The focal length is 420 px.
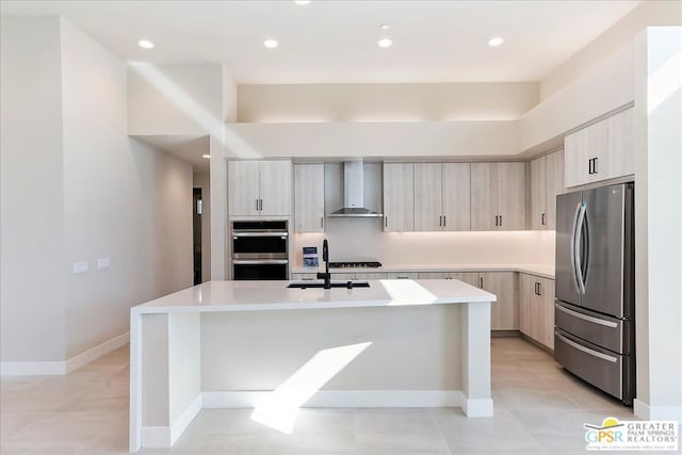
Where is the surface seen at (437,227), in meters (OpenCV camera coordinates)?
(1.30, 0.00, 5.65)

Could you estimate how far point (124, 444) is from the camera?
8.77 ft

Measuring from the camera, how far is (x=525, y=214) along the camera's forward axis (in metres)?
5.60

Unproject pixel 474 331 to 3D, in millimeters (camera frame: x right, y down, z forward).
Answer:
(967, 755, 3031)

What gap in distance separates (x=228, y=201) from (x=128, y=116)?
5.20 feet

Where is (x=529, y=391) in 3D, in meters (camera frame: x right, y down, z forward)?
(1.59, 1.39, 3.54)

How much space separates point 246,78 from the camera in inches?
220

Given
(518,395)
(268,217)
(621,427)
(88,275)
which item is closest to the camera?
(621,427)

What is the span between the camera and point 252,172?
534 centimetres

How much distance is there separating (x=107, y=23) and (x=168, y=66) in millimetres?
1031

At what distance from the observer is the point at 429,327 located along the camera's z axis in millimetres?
3256

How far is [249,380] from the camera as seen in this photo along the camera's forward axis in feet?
10.6

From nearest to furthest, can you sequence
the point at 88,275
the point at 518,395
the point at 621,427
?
1. the point at 621,427
2. the point at 518,395
3. the point at 88,275

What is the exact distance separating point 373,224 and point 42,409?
164 inches

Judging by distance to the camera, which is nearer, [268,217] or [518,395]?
[518,395]

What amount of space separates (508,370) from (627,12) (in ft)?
11.7

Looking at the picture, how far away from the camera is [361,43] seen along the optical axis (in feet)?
14.9

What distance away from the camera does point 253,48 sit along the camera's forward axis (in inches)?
185

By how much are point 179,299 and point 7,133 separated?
2.77 meters

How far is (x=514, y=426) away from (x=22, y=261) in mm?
4517

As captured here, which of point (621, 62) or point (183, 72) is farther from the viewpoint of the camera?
point (183, 72)

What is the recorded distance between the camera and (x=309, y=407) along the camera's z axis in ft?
10.5

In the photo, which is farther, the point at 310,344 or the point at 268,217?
the point at 268,217
